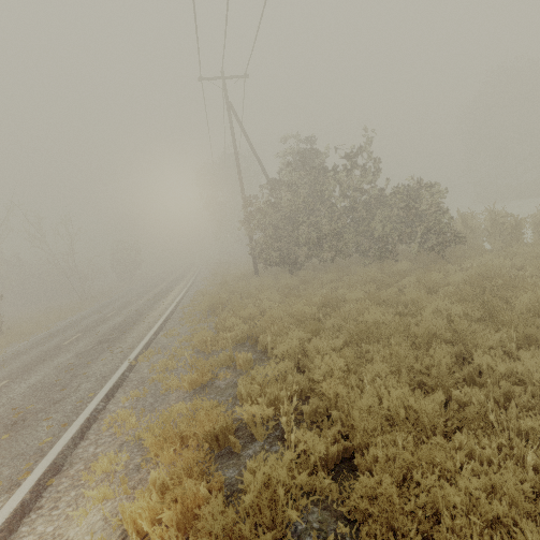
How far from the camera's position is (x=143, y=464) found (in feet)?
14.8

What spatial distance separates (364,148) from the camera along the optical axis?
15493 mm

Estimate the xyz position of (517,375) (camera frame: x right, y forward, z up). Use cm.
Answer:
(311, 428, -133)

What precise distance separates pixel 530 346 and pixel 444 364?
1.49 m

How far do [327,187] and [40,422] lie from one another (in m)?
14.4

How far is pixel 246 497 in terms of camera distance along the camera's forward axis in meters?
2.80

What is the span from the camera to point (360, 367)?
19.3ft

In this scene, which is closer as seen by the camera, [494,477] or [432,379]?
[494,477]

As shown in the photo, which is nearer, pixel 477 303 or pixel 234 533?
pixel 234 533

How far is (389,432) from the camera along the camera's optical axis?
13.1 ft

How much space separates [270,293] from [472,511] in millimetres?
11201

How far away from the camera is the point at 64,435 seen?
5673 mm

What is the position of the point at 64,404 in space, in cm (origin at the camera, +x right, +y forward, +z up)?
(-428, 699, -282)

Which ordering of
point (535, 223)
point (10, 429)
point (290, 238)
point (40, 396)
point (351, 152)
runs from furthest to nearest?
1. point (290, 238)
2. point (351, 152)
3. point (535, 223)
4. point (40, 396)
5. point (10, 429)

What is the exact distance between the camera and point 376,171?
1478cm

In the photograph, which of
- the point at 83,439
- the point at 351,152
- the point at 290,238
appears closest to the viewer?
the point at 83,439

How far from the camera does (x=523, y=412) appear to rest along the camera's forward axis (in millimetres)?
3928

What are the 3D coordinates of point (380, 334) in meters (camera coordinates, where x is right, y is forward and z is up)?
(2.23, 6.89, -1.31)

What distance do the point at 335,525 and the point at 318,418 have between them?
181cm

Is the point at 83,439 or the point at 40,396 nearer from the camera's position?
the point at 83,439
